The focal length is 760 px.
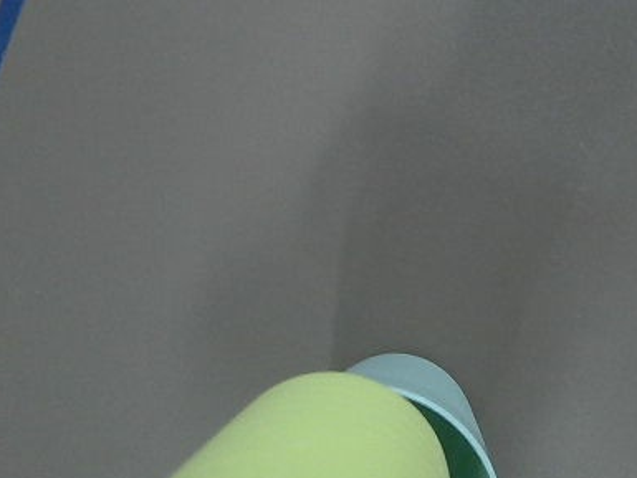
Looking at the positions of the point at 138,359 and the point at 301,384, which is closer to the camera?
the point at 301,384

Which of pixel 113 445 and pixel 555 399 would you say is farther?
pixel 113 445

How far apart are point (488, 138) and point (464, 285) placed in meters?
0.056

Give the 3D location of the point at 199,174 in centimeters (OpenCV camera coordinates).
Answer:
(-4.6, -2.6, 30.5)

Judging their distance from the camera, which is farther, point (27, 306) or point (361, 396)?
point (27, 306)

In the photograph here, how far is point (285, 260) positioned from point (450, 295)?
2.58 inches

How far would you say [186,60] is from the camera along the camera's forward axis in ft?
0.991

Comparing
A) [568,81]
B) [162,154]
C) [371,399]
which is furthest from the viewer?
[162,154]

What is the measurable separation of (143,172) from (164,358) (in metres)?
0.074

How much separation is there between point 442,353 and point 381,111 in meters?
0.095

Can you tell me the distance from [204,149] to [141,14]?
0.059 metres

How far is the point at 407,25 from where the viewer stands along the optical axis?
283 millimetres

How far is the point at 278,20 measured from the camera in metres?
0.293

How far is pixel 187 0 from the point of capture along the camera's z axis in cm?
30.0

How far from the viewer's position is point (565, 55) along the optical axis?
272 millimetres

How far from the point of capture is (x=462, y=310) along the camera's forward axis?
0.288m

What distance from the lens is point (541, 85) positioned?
0.900 ft

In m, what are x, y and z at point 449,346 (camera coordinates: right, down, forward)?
(0.050, 0.041, 0.290)

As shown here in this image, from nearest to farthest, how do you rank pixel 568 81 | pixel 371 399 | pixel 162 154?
1. pixel 371 399
2. pixel 568 81
3. pixel 162 154

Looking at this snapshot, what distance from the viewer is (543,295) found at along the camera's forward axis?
0.922 feet

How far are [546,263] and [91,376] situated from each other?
186mm

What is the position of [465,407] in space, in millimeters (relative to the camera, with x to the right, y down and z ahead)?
(51, 59, 267)

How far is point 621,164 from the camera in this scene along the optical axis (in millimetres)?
271
